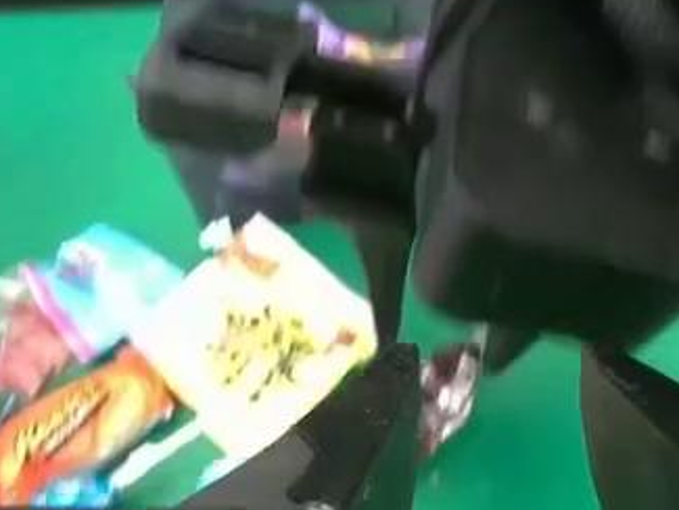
Input: Guess how far the point at x=617, y=210 is from the lens.
Output: 10.0 centimetres
Input: Tell me the distance between the camera and the point at x=533, y=197.
Output: 9.9 centimetres
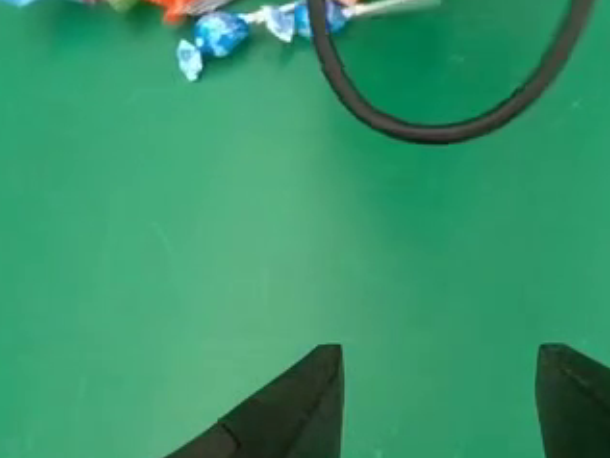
Input: Guess how far the point at x=443, y=101 is from the lens.
Output: 31.4 centimetres
Input: Tell me the distance between the camera and the point at x=31, y=91.
Output: 32.5 centimetres
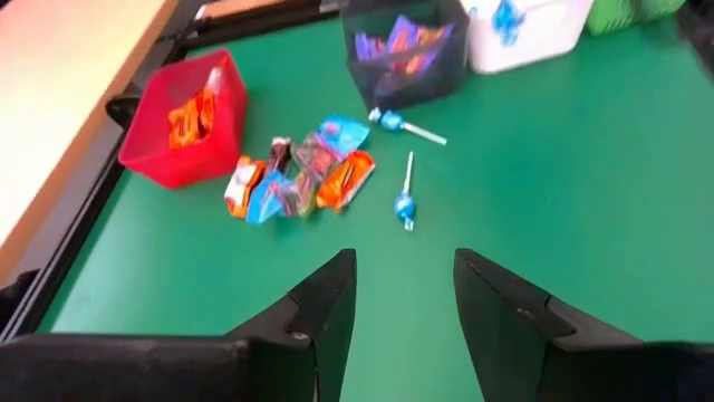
Input: Guess how far the point at x=517, y=176 is from the lens.
Output: 34.9 centimetres
Input: Tell me the distance between the camera and the point at x=595, y=323.
Output: 6.2 centimetres
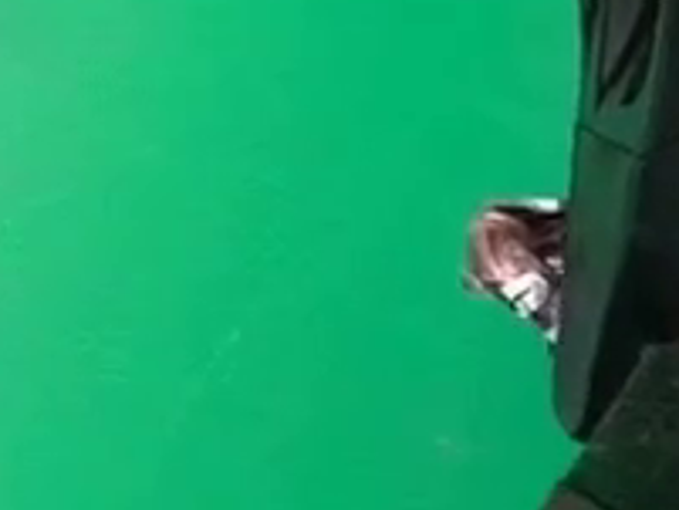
Input: Guess how far the point at x=474, y=471 is from the lens.
Output: 28.5 centimetres
Input: Tell me the distance between the camera and the point at x=471, y=491.
Output: 28.4 centimetres
